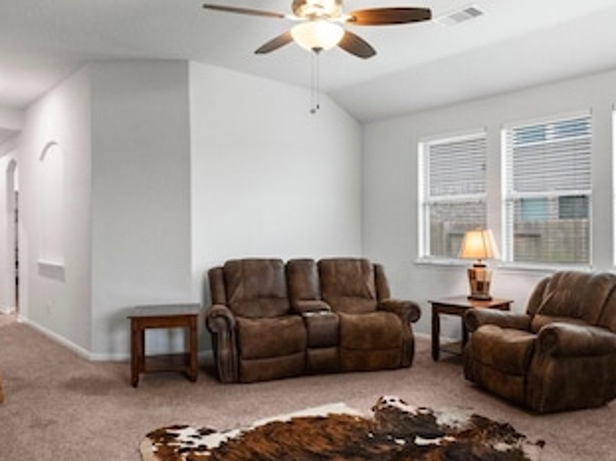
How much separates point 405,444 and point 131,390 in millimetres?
2270

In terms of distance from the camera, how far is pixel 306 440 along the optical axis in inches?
129

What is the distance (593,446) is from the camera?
310 cm

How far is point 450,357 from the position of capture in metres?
5.25

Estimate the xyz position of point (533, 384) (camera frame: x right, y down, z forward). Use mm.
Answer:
(1502, 1022, 3631)

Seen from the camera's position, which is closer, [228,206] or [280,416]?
[280,416]

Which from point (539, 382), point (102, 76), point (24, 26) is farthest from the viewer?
point (102, 76)

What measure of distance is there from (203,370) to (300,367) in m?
0.91

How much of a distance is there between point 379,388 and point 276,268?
5.43 ft

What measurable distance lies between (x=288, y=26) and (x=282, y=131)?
6.02 feet

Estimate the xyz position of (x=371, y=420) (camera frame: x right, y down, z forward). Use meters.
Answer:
(0.42, 1.22, 3.58)

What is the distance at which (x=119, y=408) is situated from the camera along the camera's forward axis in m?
3.98

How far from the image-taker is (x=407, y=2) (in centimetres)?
382

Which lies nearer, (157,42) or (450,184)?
(157,42)

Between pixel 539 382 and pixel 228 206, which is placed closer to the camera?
pixel 539 382

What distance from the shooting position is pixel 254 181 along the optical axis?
230 inches

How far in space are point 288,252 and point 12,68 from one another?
3229 mm

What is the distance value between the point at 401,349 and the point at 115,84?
3586mm

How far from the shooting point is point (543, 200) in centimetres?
511

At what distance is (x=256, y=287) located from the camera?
17.3ft

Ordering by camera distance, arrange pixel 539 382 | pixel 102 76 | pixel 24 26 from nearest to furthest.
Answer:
pixel 539 382
pixel 24 26
pixel 102 76

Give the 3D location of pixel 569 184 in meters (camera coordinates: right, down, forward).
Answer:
(2.35, -0.41, 4.90)

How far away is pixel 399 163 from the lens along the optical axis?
646 cm
